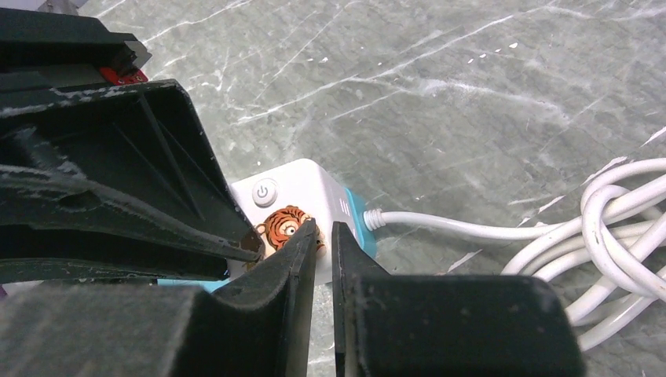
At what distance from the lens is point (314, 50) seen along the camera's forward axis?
11.56 inches

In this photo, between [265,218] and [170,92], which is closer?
[170,92]

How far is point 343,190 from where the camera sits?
0.650 ft

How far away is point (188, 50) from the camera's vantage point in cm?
34.6

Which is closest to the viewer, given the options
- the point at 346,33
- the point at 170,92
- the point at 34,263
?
the point at 34,263

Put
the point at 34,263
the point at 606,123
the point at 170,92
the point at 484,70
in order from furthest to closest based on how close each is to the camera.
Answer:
the point at 484,70 > the point at 606,123 > the point at 170,92 > the point at 34,263

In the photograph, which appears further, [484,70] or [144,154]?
[484,70]

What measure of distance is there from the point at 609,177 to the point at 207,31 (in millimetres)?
357

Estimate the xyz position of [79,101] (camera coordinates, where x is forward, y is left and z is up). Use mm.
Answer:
(92, 71, 23)

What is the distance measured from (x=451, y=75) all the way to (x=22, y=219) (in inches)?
9.70

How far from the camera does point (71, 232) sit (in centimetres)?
11.1

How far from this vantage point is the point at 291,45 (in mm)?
303

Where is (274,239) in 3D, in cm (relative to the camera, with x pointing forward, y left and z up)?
(15.7, 3.0, -2.4)

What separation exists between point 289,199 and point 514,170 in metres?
0.15

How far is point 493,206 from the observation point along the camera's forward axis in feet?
0.71

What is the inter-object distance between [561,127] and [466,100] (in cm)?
6.1

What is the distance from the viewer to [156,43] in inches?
14.41

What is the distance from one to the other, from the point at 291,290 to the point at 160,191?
0.238ft

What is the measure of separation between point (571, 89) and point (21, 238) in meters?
0.28

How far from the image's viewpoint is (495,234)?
7.73 inches

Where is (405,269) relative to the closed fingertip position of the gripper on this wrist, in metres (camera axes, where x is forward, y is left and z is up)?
(0.075, -0.049, -0.036)

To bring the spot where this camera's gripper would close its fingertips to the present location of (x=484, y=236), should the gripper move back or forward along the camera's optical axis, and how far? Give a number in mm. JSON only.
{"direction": "forward", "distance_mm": 50}

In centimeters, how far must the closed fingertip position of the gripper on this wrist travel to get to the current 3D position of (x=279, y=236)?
2.3

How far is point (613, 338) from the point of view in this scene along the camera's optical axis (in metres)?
0.18

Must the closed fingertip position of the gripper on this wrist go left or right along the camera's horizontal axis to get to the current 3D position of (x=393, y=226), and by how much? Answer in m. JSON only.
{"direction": "right", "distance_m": 0.043}

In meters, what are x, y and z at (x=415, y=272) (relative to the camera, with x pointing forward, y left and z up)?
(0.222, -0.050, -0.056)

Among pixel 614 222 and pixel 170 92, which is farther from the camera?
pixel 614 222
